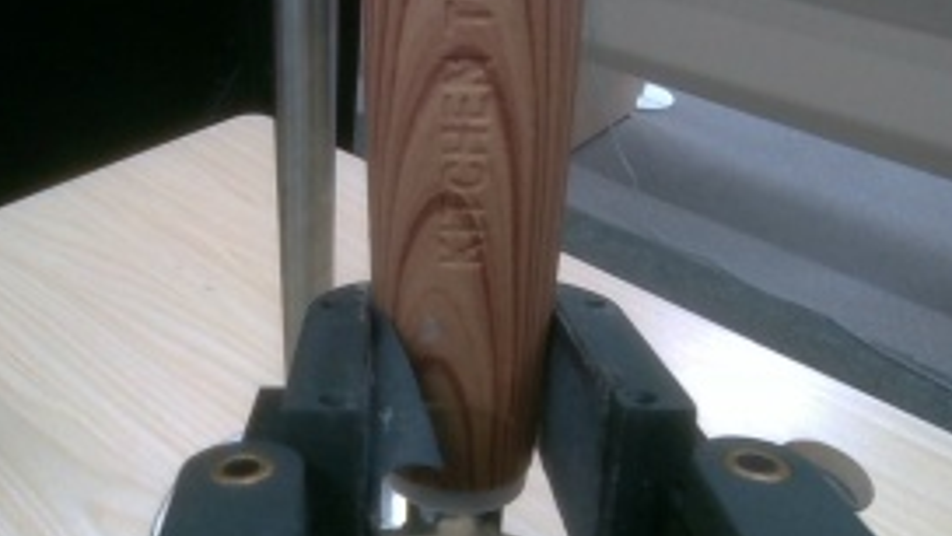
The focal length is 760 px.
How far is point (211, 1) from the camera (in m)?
1.51
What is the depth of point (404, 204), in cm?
9.0
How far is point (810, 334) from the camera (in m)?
1.76
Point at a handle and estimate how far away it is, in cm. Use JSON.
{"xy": [470, 138], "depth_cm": 8.5}
